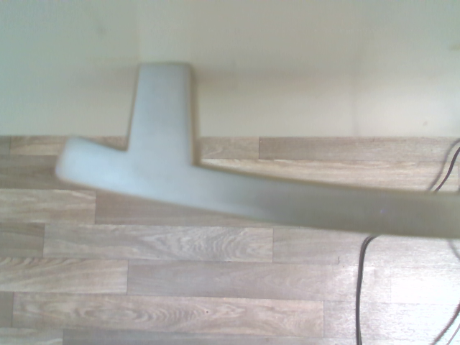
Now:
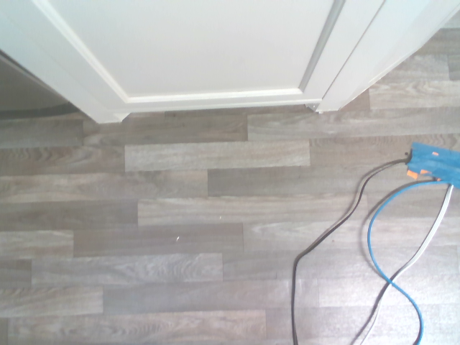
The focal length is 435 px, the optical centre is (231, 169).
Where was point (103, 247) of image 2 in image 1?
[130, 214]
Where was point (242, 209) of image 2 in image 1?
[300, 177]
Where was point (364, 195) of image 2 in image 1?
[455, 167]
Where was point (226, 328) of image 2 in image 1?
[273, 321]
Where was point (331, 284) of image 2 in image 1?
[408, 275]
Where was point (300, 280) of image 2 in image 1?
[369, 268]
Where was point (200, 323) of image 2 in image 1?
[242, 311]
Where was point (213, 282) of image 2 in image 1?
[261, 263]
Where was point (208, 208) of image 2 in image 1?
[258, 173]
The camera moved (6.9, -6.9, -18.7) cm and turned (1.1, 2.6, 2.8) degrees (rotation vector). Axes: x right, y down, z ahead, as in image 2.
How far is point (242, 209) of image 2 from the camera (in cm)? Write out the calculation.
Same point in image 1: (300, 177)
Lens distortion: small
Corrected for the turn = (300, 177) rotated by (-1.1, -2.6, -2.8) degrees = (280, 182)
Shift in x = 280 − 242 = 38 px
Pixels from centre = 280 − 231 = 49 px
Depth = (focal length × move right − pixels from centre × move ahead) ÷ shift = (435 × 6.9 − 49 × (-18.7)) ÷ 38 = (3001.5 − (-916.3)) ÷ 38 = 3917.8 ÷ 38 = 103.1 cm
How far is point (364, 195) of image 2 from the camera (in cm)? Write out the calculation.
Same point in image 1: (455, 167)
Lens distortion: small
Corrected for the turn = (455, 167) rotated by (-1.1, -2.6, -2.8) degrees = (430, 165)
Shift in x = 430 − 364 = 66 px
Pixels from centre = 430 − 231 = 199 px
Depth = (focal length × move right − pixels from centre × move ahead) ÷ shift = (435 × 6.9 − 199 × (-18.7)) ÷ 66 = (3001.5 − (-3721.3)) ÷ 66 = 6722.8 ÷ 66 = 101.9 cm
